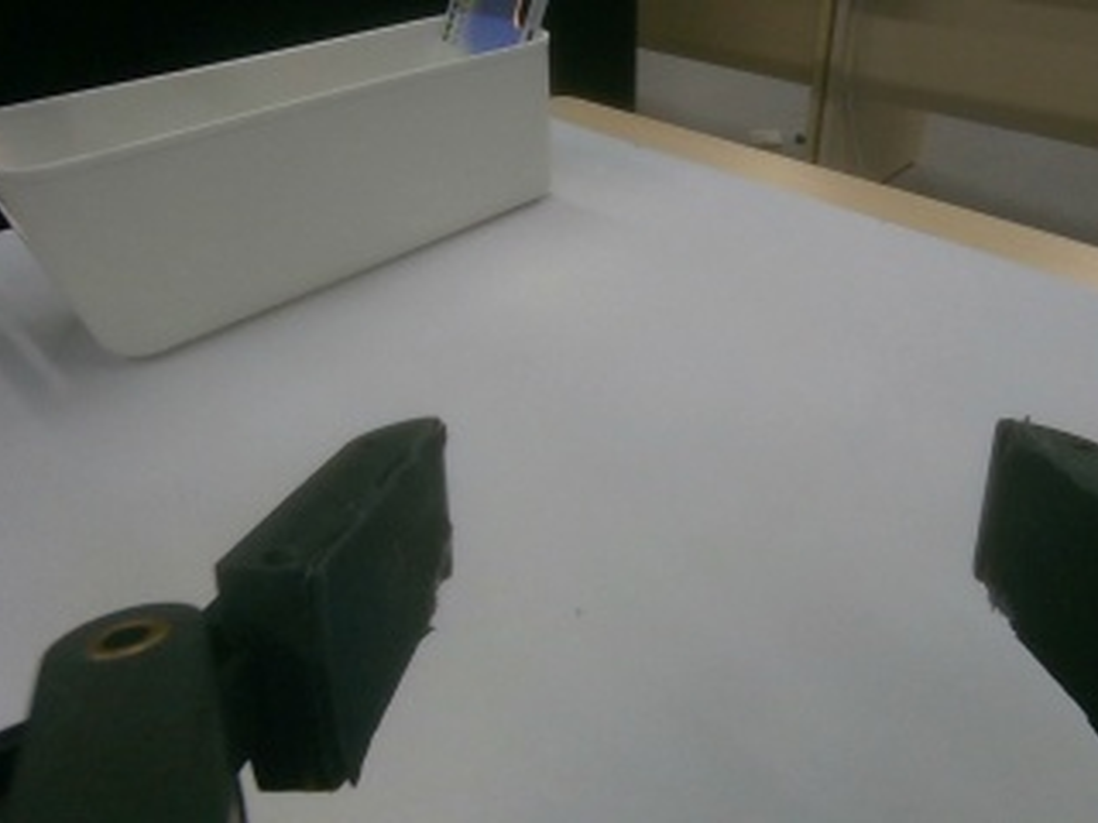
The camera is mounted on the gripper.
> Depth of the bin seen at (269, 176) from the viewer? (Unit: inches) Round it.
13 inches
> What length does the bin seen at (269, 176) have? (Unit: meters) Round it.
0.25 meters
